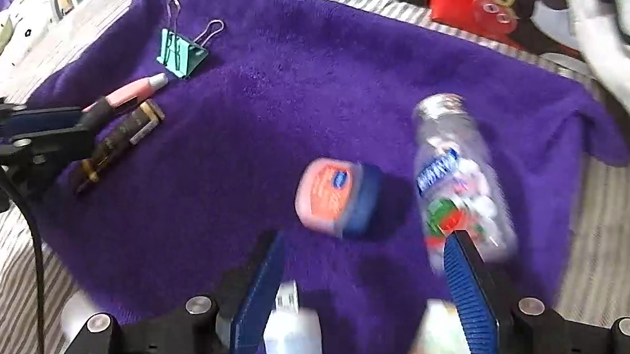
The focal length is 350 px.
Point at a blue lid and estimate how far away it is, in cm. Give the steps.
Location: (362, 207)
Endpoints: (354, 237), (372, 164)
Size in pixels = √((372 - 354)² + (237 - 164)²) = 75 px
Physical size ≈ 3.4 cm
Depth = focal length · physical size / size in pixels = 350 · 3.4 / 75 = 15.9 cm
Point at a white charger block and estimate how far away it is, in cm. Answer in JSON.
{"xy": [292, 334], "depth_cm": 11.7}
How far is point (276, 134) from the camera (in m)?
0.193
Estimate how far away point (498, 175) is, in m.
0.176
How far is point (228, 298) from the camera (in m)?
0.077
